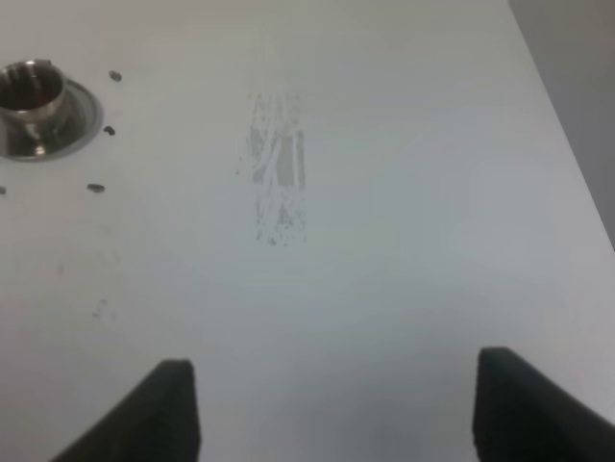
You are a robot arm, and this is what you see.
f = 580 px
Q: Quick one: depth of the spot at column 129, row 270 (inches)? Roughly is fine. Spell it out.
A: Sixteen inches
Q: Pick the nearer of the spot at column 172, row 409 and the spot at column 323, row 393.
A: The spot at column 172, row 409
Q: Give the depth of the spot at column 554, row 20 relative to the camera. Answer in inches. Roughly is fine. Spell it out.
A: Twenty-four inches
